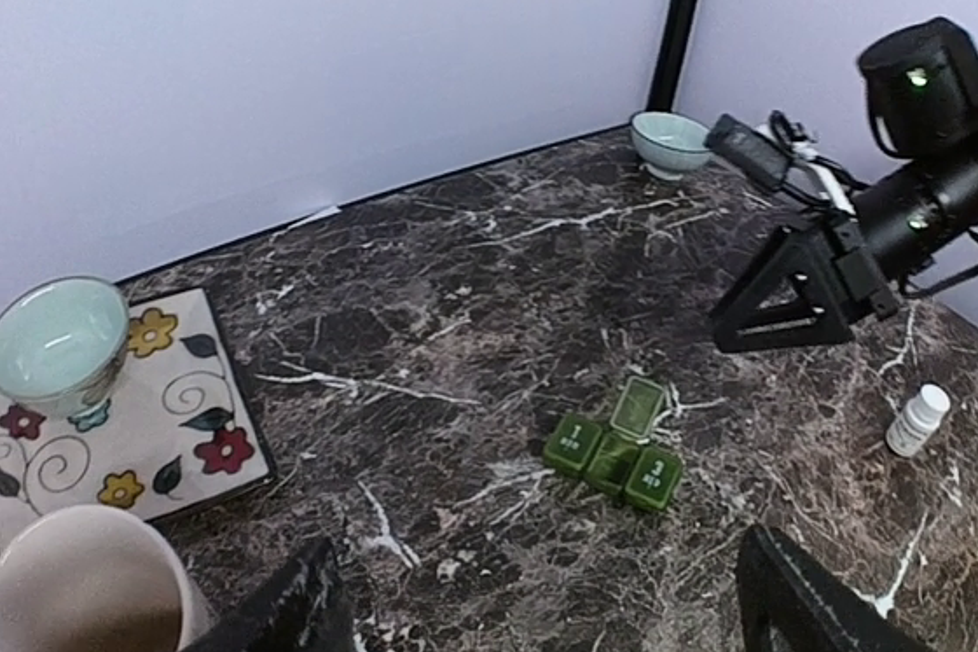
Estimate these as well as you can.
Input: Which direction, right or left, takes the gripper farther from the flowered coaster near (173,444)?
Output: right
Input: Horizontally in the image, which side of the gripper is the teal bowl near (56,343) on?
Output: left
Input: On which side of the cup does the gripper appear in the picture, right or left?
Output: right
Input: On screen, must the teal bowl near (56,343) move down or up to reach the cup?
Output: down
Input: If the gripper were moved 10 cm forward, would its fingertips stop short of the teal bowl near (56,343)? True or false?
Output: true
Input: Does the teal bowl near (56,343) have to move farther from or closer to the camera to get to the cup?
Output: closer
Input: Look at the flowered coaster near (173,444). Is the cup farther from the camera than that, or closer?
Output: closer
